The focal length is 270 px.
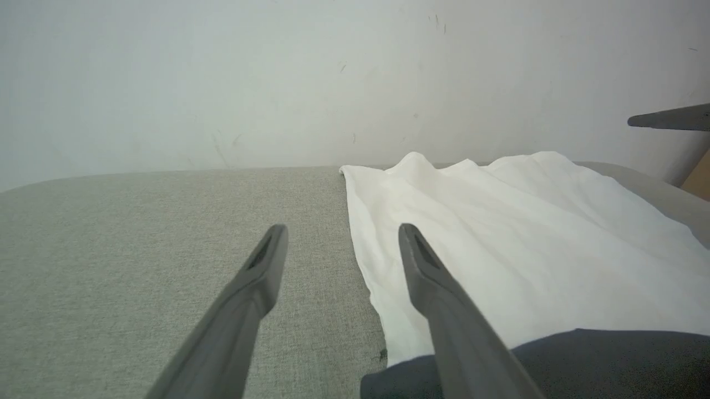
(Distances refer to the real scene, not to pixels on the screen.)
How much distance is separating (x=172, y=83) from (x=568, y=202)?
603 millimetres

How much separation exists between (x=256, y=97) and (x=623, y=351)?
541mm

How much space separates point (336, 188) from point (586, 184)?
31.6cm

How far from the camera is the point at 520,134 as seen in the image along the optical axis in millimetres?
631

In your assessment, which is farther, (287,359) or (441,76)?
(441,76)

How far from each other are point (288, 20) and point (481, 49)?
356mm

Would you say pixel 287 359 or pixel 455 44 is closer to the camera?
pixel 287 359

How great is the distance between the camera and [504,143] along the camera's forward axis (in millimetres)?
635

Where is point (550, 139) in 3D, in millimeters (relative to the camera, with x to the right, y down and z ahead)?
(480, -128, 654)

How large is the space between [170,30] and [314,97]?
243 mm

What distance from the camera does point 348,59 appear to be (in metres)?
0.48

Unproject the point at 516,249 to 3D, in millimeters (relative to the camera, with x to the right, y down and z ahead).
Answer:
(142, 51, 236)

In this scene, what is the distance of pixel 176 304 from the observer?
18.1 cm

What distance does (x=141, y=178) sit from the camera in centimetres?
34.9

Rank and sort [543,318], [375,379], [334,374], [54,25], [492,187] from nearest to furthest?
1. [375,379]
2. [334,374]
3. [543,318]
4. [492,187]
5. [54,25]

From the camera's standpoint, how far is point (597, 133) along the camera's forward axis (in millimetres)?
669

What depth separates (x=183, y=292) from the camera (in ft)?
0.62

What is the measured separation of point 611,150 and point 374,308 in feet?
2.90

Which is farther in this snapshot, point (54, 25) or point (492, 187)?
point (54, 25)

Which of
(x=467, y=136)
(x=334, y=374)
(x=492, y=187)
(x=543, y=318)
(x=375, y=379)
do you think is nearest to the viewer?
(x=375, y=379)

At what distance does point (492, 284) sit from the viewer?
0.20 m

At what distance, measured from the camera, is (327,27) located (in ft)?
1.48

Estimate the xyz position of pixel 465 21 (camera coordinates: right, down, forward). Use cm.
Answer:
(20.0, -30.4, 48.1)
